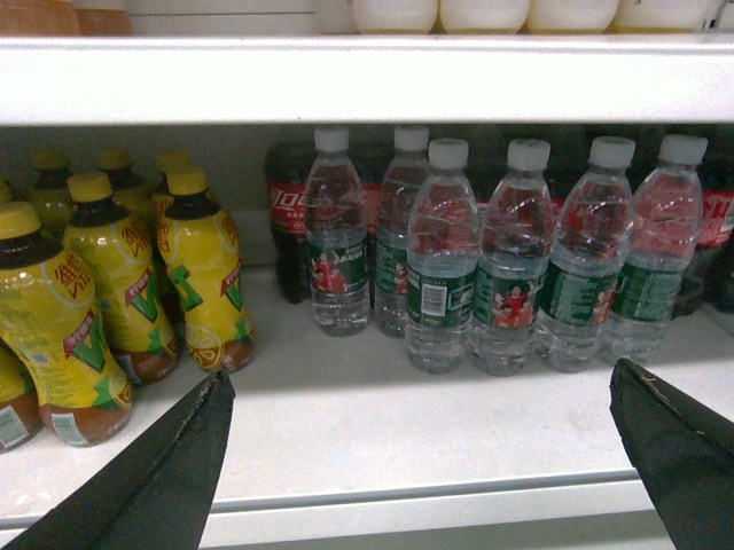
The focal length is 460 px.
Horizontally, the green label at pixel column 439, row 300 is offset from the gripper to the right.
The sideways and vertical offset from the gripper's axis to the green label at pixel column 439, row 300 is 1.9 inches right and 5.8 inches down.
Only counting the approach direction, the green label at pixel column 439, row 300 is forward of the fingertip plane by 10.6 inches.
